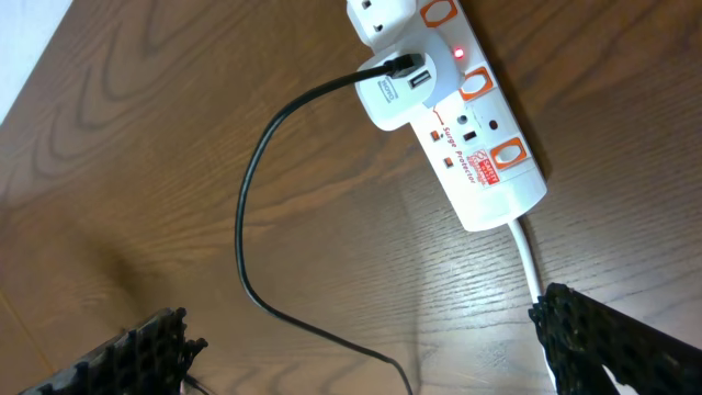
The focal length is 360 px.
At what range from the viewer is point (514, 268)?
0.979ft

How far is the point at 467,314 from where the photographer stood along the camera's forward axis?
33.2cm

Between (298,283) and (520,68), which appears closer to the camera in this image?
(520,68)

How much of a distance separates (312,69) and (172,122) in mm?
201

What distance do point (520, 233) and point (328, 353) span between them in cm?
27.9

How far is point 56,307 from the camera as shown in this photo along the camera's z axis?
770mm

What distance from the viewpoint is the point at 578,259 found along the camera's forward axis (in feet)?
0.898

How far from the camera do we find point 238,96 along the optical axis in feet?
1.187

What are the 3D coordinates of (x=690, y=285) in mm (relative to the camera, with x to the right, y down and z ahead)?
(240, 63, 247)

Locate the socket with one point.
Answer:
(472, 121)

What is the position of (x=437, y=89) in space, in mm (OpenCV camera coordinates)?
(56, -67, 224)

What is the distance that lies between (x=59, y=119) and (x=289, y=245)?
1.344ft

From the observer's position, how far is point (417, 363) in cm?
37.8

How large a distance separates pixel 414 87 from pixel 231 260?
0.332 metres

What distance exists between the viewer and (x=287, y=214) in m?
0.386

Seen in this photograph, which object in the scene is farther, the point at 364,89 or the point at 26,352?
the point at 26,352

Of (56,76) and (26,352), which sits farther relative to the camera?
(26,352)

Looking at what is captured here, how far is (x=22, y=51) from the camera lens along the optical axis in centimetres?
46.5
